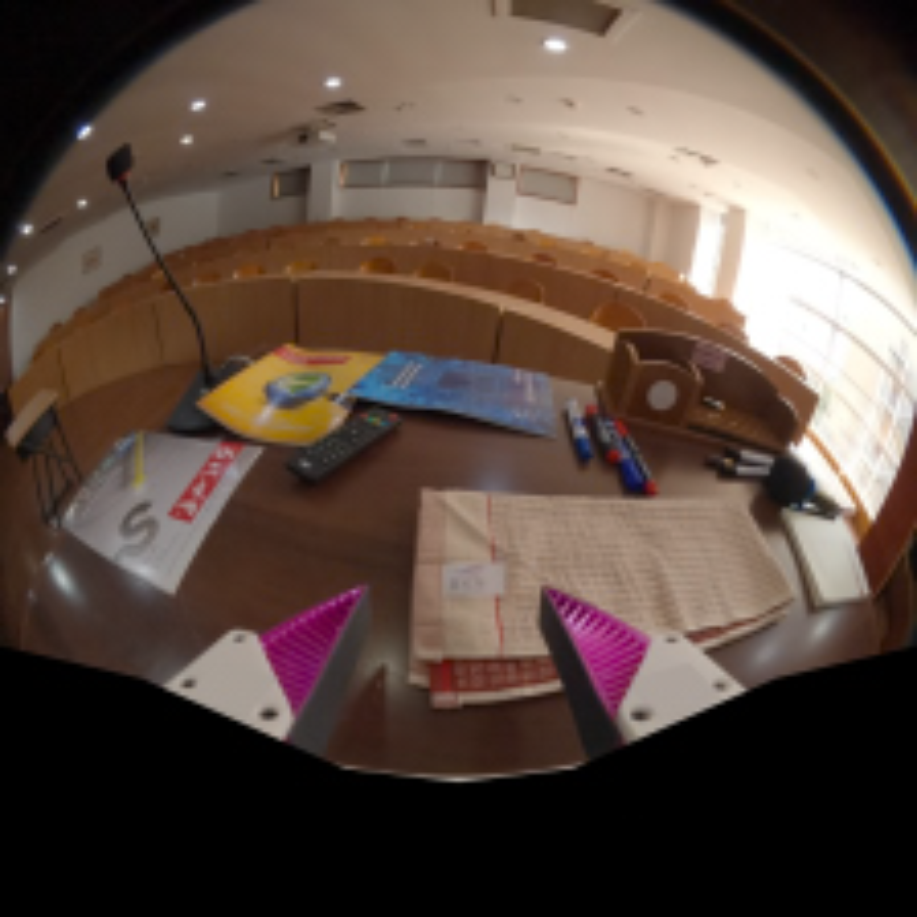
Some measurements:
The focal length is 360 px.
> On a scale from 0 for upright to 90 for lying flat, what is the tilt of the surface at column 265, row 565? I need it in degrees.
90
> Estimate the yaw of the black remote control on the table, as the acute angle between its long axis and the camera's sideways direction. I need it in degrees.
60
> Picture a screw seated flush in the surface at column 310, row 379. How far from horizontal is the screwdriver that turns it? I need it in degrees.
89
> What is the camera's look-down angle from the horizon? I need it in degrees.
37
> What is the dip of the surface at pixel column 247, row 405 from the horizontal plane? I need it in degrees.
24
